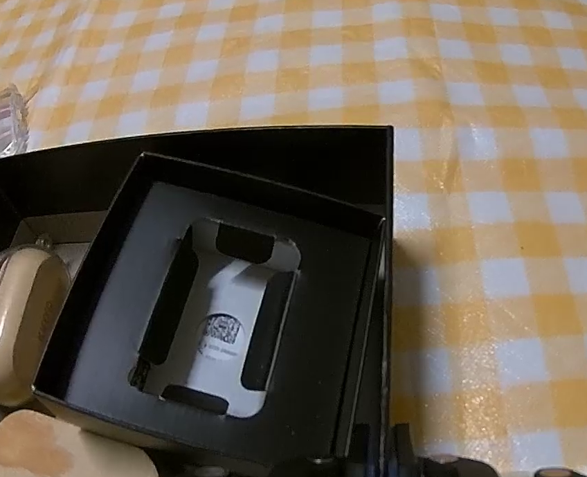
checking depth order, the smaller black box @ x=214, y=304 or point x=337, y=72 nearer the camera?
The smaller black box @ x=214, y=304.

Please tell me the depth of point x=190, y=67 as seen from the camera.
31.9 cm.

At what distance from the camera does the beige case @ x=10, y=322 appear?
19.5 cm.

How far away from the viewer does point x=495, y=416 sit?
17.7 cm.

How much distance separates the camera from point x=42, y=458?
17.2 cm.

